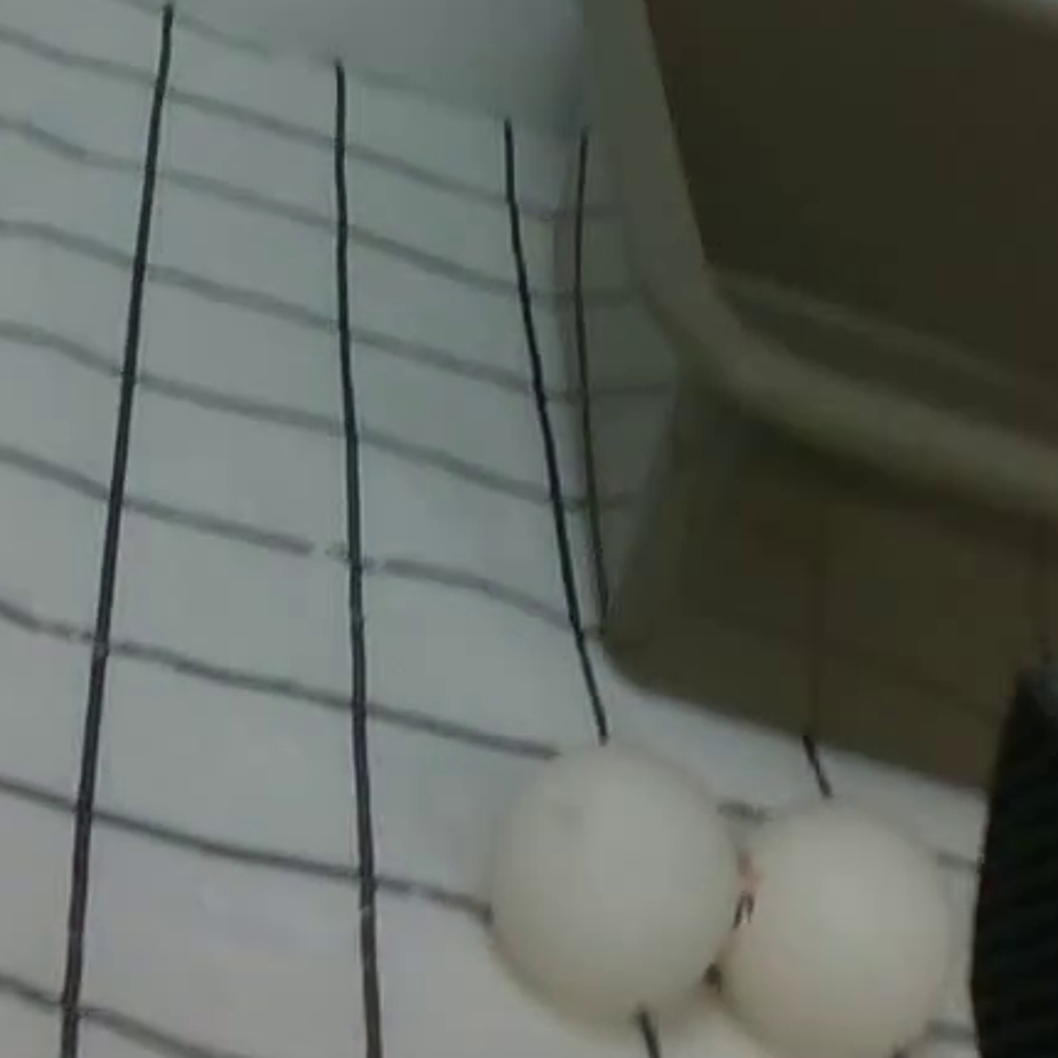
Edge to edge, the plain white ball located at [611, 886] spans 3.8 cm.
